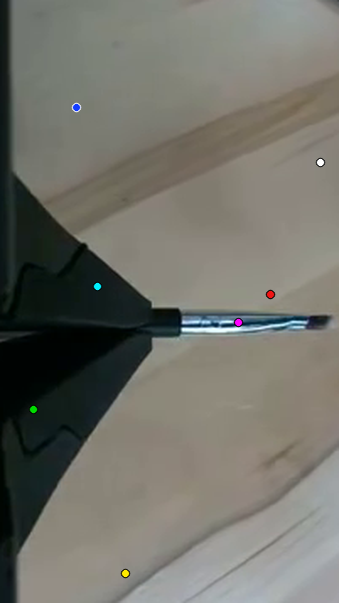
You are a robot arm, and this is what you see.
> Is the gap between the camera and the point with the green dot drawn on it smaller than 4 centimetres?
Nope
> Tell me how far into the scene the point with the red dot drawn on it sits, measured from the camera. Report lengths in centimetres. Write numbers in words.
Seventeen centimetres
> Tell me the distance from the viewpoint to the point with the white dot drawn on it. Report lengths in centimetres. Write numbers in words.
Seventeen centimetres
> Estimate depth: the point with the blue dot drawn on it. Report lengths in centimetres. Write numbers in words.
Fifteen centimetres
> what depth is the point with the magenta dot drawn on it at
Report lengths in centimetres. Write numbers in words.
Twelve centimetres
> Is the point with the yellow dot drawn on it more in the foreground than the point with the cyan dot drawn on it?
Nope
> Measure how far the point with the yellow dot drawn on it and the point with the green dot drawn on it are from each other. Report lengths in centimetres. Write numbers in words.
Eleven centimetres
